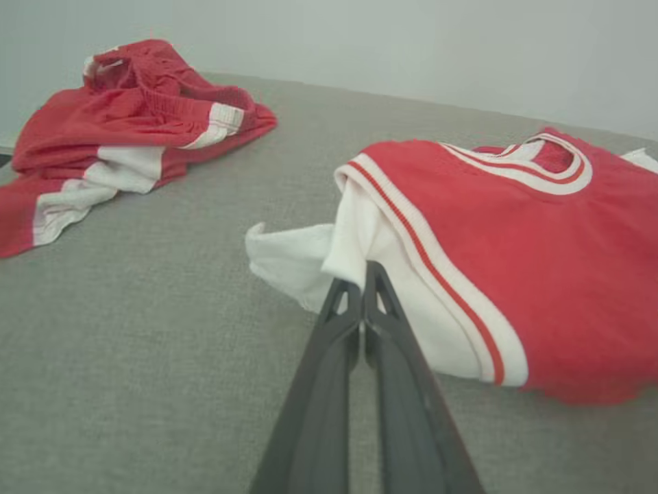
- range to pixel (179,51) (centimetres): 60.7
- pixel (133,363) depth estimate (centimetres): 16.9
- further back: pixel (20,179) or pixel (319,136): pixel (319,136)
